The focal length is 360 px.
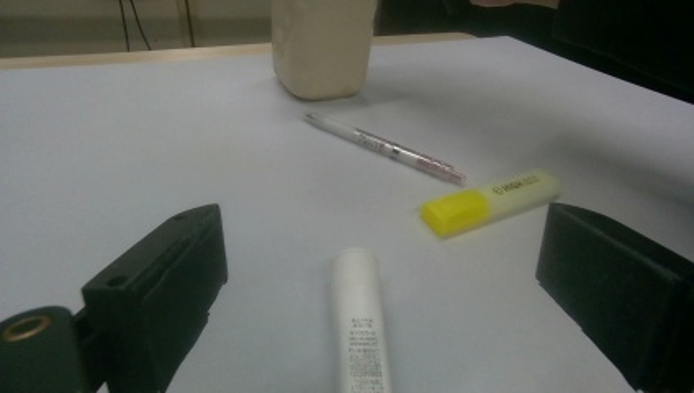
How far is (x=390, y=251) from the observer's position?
21.0cm

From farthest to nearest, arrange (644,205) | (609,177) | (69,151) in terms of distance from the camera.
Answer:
(609,177), (644,205), (69,151)

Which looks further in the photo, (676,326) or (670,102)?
(670,102)

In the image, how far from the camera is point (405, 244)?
21.5 cm

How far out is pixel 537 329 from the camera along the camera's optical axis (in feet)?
0.589

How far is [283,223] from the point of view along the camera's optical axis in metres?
0.217

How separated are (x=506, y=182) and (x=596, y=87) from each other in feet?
1.191

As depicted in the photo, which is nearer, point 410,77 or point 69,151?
point 69,151

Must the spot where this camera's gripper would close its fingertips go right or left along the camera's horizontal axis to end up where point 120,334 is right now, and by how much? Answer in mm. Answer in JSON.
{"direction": "left", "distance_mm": 48}

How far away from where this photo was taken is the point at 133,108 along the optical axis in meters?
0.300

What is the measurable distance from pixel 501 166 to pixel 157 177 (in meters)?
0.264

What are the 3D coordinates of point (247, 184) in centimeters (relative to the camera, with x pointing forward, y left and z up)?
(24.2, 6.8, 0.9)

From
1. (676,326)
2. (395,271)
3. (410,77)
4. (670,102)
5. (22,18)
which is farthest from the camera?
(22,18)

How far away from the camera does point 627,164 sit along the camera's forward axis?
328 millimetres

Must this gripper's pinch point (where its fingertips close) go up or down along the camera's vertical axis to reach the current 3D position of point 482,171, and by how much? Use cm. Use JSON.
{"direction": "up", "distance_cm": 2.8}

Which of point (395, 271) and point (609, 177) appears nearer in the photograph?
point (395, 271)

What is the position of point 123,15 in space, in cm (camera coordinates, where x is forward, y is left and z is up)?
(117.9, 74.9, 60.7)

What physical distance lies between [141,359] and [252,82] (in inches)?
13.54

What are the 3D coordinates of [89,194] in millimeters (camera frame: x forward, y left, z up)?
(217, 159, 2)

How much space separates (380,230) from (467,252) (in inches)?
2.13

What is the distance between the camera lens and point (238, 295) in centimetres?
17.5

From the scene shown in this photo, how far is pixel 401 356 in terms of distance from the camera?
0.161 metres

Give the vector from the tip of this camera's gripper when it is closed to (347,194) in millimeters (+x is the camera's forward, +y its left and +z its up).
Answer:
(133, 9, 9)

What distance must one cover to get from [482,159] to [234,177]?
20.2 centimetres

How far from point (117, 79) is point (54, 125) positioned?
92mm

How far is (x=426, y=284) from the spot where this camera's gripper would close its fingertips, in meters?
0.096

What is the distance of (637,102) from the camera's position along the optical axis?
1.525 ft
